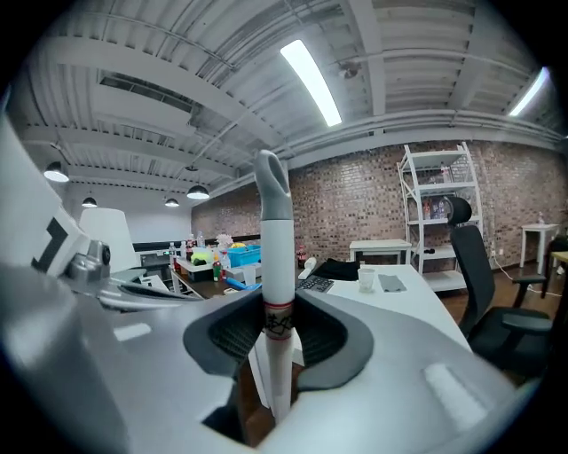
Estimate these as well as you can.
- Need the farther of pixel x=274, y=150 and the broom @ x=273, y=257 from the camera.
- Pixel x=274, y=150 is the farther one.
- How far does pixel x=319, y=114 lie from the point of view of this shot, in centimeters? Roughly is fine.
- Looks like 192 cm.
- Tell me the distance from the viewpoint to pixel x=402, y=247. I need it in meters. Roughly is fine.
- Close to 1.30 m.
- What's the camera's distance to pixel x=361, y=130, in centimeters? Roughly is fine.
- I'd say 176 cm.
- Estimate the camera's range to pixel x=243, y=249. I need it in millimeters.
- About 1210 mm from the camera.
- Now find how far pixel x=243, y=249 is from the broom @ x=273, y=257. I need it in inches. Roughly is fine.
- Straight line: 47 in.
